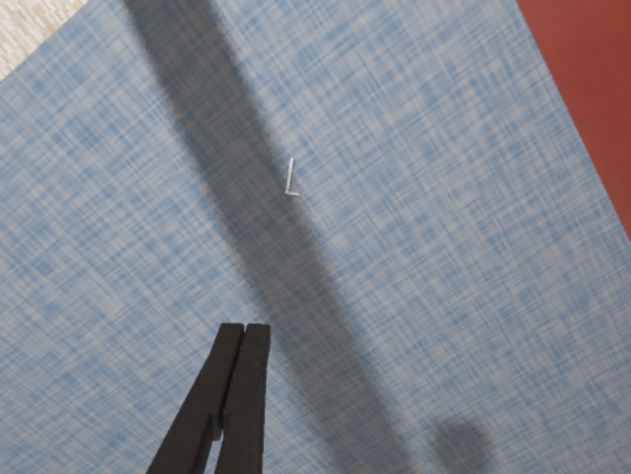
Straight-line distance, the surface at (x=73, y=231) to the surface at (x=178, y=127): 151 millimeters.
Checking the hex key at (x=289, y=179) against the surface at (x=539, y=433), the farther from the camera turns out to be the surface at (x=539, y=433).
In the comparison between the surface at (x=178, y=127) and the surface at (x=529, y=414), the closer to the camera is the surface at (x=178, y=127).
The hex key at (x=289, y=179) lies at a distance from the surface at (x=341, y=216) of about 65 millimeters.
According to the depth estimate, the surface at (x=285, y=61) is 349 millimeters from the camera.
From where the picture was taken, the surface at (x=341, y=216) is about 398 millimeters away.
